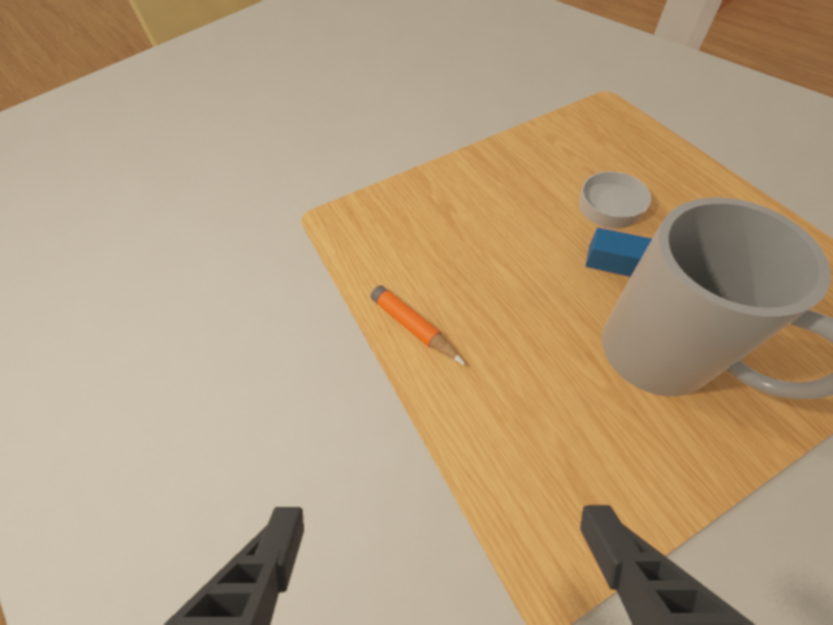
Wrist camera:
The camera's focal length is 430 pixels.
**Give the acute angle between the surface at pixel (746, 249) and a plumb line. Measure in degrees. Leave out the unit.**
1

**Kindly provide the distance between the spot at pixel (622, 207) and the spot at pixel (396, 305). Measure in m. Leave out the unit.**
0.222

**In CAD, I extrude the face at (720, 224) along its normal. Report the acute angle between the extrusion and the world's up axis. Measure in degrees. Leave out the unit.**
89

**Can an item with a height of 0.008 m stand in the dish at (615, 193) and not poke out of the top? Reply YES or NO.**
YES

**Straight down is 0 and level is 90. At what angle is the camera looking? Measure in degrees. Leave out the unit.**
33

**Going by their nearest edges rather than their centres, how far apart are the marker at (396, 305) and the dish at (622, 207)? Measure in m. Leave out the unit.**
0.174

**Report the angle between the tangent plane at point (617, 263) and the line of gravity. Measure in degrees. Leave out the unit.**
0

